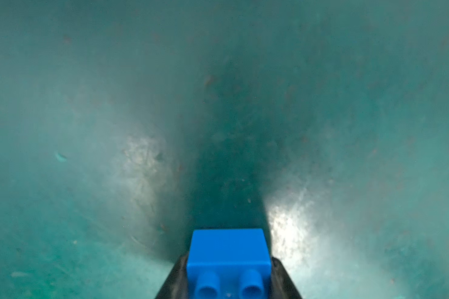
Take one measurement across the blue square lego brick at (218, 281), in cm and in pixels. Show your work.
Actual size: about 3.1 cm
Edges: (188, 282), (269, 281)
Apparent size = sqrt((269 - 188)^2 + (282 - 281)^2) = 81 px
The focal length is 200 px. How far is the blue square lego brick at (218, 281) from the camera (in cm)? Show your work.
Depth = focal length * actual size / apparent size = 200 * 3.1 / 81 = 7.7 cm
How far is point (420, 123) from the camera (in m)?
0.079
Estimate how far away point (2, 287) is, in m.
0.101
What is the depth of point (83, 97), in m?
0.075
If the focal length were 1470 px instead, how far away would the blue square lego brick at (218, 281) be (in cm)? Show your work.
Depth = focal length * actual size / apparent size = 1470 * 3.1 / 81 = 56.3 cm
